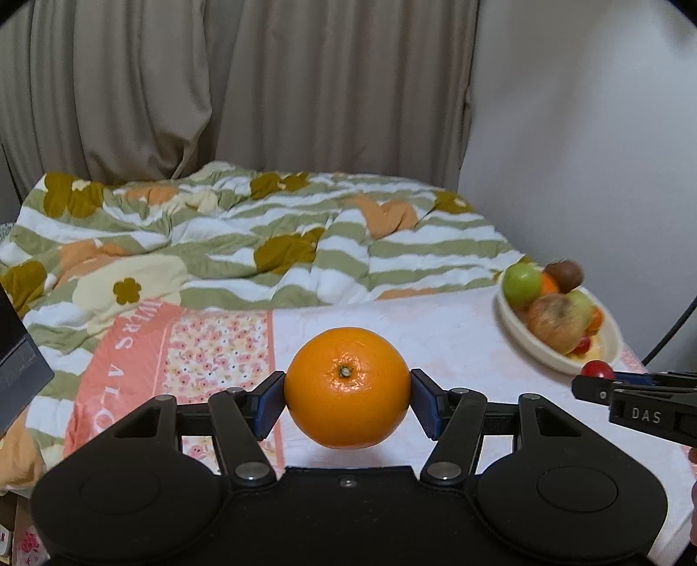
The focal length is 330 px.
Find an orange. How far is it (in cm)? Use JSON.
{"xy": [347, 388], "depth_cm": 12.4}
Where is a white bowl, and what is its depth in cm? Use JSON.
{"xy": [608, 335], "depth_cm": 34.6}
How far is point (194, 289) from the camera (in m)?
0.632
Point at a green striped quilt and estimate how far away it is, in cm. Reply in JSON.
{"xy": [226, 236], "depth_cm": 77.4}
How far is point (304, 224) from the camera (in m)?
0.872
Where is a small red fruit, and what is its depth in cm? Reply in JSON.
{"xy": [596, 368], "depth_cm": 19.2}
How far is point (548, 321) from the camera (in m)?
0.301
